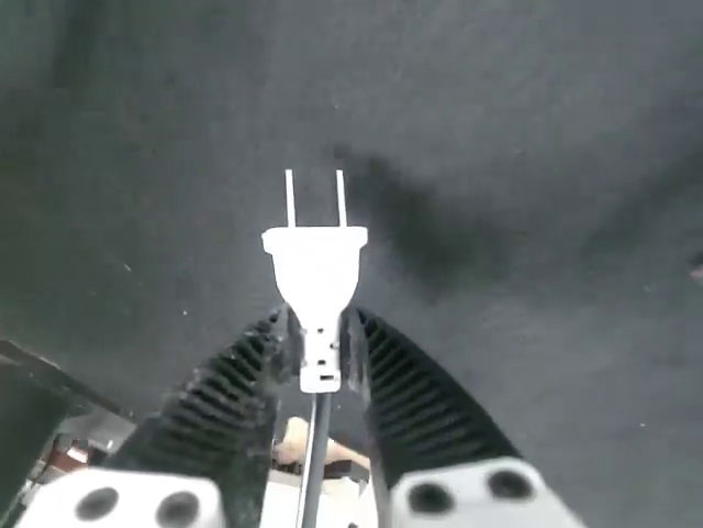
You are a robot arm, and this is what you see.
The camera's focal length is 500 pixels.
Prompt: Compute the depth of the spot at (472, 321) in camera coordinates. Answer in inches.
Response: 6.7 inches.

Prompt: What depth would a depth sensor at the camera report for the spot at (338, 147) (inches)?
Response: 5.4 inches.

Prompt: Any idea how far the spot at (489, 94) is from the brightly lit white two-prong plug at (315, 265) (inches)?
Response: 2.4 inches.

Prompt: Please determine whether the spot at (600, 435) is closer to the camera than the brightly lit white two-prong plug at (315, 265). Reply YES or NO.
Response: NO.

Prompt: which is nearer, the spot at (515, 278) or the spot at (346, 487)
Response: The spot at (515, 278).

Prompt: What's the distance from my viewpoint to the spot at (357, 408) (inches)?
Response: 8.2 inches.

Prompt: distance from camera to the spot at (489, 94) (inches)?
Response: 4.9 inches.

